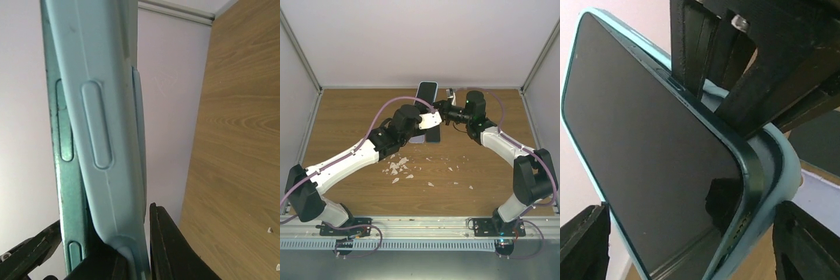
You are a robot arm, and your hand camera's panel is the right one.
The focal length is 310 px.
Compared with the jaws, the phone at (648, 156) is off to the left.
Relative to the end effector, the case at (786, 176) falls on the right.
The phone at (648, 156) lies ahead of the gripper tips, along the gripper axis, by 1.2 in.
